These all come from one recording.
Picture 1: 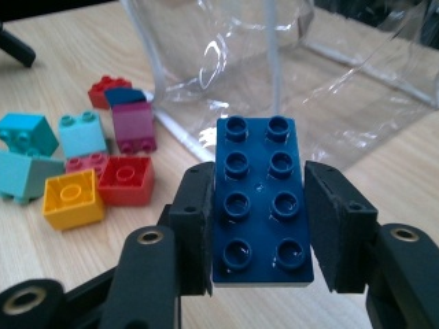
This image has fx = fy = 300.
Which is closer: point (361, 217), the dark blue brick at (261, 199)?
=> Point (361, 217)
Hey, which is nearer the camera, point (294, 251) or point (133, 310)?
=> Point (133, 310)
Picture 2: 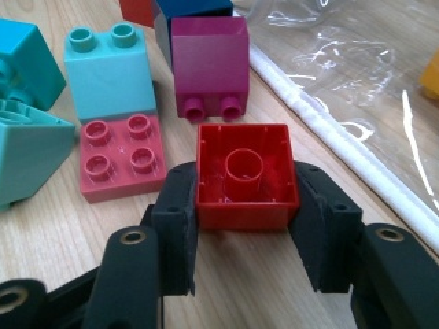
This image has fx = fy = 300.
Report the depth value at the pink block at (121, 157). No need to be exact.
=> 5 inches
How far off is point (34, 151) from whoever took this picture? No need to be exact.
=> 4 inches
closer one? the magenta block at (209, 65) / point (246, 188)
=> Point (246, 188)
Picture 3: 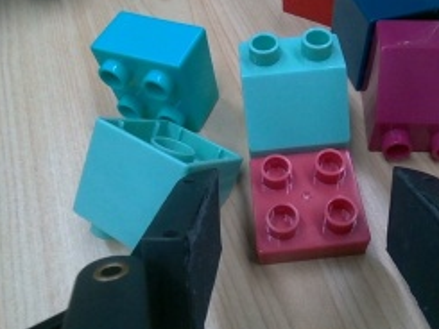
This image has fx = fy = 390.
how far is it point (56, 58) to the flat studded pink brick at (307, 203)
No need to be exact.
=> 5 inches
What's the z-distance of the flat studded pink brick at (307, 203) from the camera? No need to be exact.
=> 4 inches
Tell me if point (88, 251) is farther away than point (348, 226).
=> Yes
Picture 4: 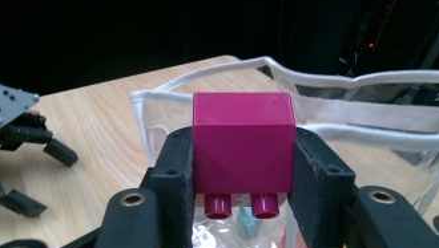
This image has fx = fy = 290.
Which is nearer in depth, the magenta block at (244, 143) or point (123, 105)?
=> The magenta block at (244, 143)
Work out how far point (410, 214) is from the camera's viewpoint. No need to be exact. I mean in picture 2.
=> 4 inches
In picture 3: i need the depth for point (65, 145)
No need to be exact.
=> 6 inches
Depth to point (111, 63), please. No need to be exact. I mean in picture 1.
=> 15 inches
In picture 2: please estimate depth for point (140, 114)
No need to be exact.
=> 5 inches
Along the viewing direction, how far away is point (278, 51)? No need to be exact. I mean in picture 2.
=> 6 inches
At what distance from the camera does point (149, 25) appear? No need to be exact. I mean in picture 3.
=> 5 inches
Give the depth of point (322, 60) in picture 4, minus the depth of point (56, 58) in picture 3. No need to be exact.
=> 57 inches
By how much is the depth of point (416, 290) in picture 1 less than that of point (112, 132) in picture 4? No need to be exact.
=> 16 inches
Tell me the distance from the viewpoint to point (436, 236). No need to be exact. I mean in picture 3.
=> 3 inches
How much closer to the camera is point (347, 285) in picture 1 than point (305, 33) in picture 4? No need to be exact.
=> 62 inches
